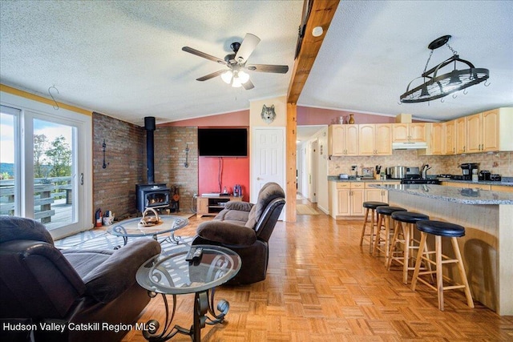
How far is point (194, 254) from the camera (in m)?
1.537
